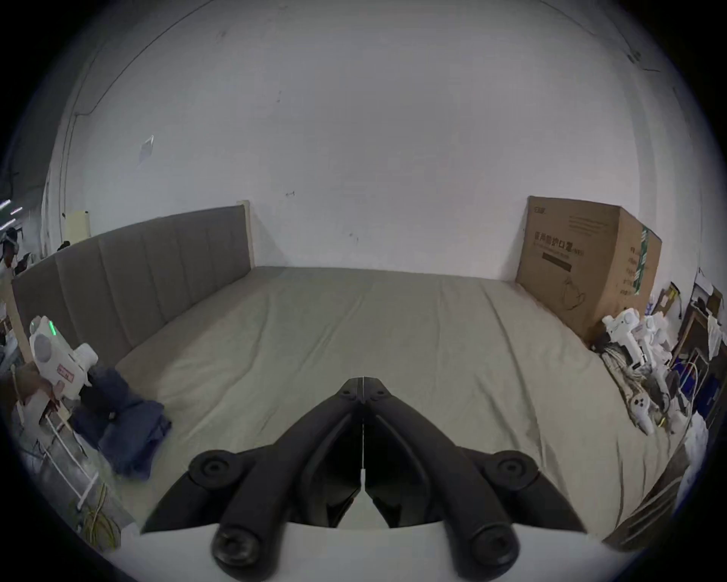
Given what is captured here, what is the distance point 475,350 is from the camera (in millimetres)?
491

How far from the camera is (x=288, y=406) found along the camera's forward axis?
333mm

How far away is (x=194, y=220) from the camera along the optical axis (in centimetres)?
64.2

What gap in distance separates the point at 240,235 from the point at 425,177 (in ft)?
3.157

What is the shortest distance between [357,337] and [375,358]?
0.093 metres

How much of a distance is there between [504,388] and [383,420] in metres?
0.442

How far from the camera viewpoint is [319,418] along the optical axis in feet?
0.246

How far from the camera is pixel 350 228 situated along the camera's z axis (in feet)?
3.396

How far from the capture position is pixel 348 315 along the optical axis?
2.130 ft

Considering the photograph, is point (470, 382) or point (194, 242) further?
point (194, 242)

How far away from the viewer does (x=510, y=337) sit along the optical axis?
0.539 meters

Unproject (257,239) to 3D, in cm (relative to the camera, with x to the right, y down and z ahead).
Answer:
(-59.5, -29.0, 109.3)

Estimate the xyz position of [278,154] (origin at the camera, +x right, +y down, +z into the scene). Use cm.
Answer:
(-43.7, -70.3, 90.5)

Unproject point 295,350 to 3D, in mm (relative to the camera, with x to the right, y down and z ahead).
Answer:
(-160, 140, 485)

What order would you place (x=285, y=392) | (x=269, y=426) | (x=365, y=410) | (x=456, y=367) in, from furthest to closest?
(x=456, y=367), (x=285, y=392), (x=269, y=426), (x=365, y=410)

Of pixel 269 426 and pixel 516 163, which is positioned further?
pixel 516 163

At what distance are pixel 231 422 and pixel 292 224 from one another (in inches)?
38.13

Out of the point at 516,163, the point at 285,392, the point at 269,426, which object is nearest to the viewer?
the point at 269,426

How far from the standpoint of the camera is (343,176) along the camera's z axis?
3.070ft

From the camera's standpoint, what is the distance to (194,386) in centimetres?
33.5

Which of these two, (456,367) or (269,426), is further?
(456,367)

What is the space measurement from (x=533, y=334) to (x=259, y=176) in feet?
4.565

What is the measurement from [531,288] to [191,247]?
1543 mm
